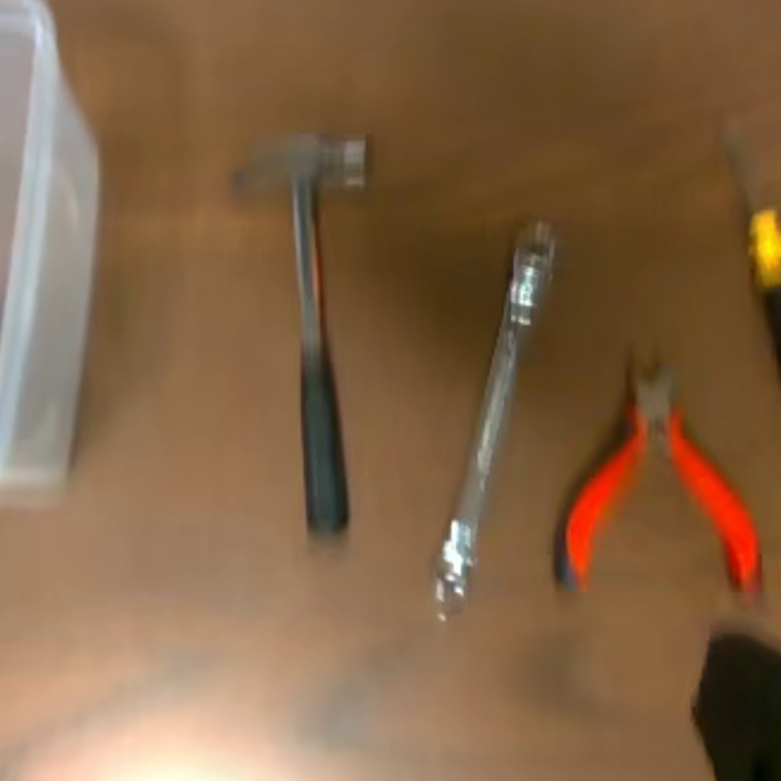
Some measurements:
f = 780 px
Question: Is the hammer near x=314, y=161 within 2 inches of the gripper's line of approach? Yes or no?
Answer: Yes.

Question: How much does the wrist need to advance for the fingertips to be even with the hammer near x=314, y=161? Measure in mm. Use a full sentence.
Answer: Measured along the approach axis, the fingertips are short of the hammer near x=314, y=161 by 312 millimetres.

